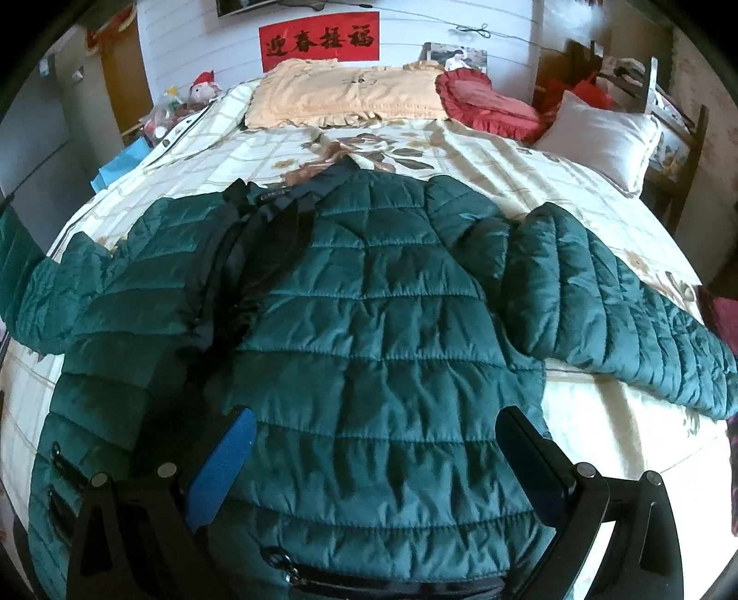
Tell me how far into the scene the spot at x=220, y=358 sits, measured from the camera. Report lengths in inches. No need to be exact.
6 inches.
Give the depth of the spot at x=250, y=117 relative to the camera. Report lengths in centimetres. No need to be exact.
68 centimetres.
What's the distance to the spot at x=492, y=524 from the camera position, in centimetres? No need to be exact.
11 centimetres.
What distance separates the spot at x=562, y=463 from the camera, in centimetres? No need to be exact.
6 centimetres.
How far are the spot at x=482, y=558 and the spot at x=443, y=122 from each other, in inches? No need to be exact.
37 inches.
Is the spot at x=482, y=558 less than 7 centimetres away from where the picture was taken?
Nope.
